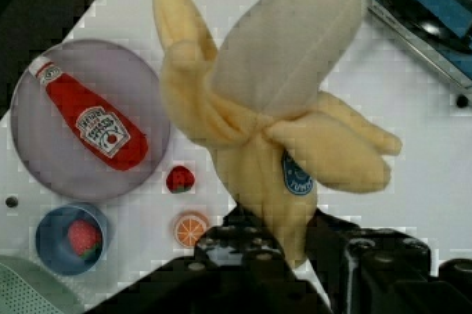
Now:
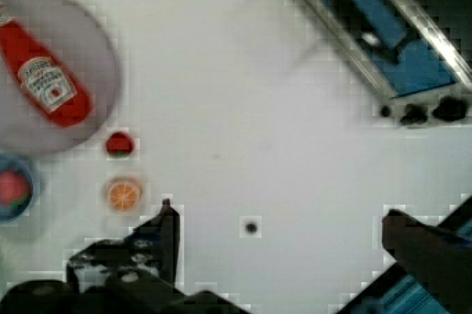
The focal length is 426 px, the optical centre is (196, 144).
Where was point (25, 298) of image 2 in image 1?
on the gripper
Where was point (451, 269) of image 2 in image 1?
on the gripper
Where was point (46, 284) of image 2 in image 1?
on the gripper
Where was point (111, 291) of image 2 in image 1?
on the gripper
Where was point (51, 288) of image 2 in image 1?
on the gripper
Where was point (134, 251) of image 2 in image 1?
on the gripper
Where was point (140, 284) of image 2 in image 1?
on the gripper
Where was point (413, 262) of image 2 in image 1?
on the gripper
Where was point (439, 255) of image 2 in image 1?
on the gripper
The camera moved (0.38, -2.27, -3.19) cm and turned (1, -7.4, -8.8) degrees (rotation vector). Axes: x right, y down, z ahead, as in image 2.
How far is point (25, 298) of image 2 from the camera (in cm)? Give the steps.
Same point in image 1: it moves with the camera, so can't triangulate
Depth by eye ≈ 9.3 cm
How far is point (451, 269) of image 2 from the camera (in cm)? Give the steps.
Same point in image 1: it moves with the camera, so can't triangulate
Depth by eye ≈ 12.6 cm
